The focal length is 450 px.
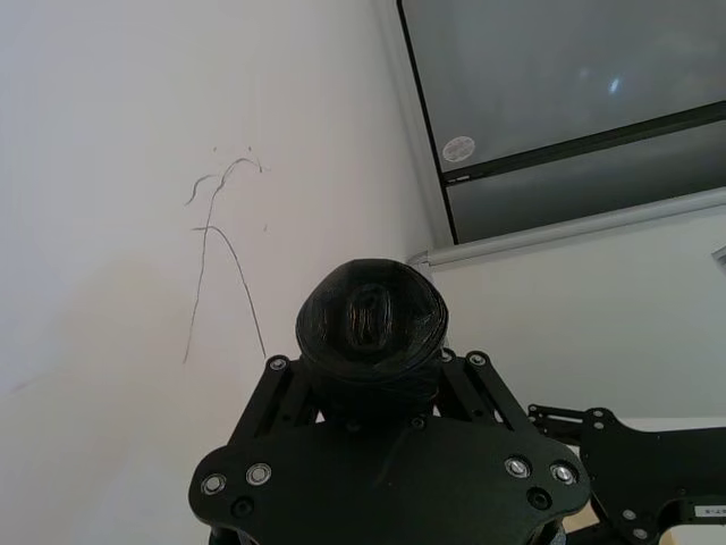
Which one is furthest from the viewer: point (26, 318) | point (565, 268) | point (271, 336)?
point (565, 268)

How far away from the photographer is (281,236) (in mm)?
367

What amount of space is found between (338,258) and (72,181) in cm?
30.7

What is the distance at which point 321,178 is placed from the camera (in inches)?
18.00

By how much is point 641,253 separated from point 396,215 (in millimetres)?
399

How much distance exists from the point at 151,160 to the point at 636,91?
3.214 feet

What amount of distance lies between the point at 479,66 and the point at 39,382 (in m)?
0.947

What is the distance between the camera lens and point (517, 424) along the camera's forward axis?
0.423 feet

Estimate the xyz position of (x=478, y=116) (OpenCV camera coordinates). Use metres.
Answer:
(0.245, -0.323, 0.964)

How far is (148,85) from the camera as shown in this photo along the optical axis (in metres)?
0.238

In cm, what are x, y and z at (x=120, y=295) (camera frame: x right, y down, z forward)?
(-11.6, 1.4, 21.1)

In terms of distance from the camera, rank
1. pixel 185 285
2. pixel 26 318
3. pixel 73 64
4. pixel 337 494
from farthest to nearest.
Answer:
pixel 185 285, pixel 73 64, pixel 26 318, pixel 337 494

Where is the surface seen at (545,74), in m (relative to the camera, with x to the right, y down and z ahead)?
(0.368, -0.390, 0.906)

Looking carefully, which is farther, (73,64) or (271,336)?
(271,336)

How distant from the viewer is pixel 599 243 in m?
0.721

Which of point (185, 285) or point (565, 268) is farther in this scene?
point (565, 268)

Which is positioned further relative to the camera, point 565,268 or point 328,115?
point 565,268

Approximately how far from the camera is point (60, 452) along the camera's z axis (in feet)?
0.581

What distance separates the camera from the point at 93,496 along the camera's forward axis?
188 millimetres

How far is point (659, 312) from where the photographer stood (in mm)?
735

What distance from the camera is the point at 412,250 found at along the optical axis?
0.830 metres

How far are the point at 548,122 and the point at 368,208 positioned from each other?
568 millimetres

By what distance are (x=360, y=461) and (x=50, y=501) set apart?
0.473 feet
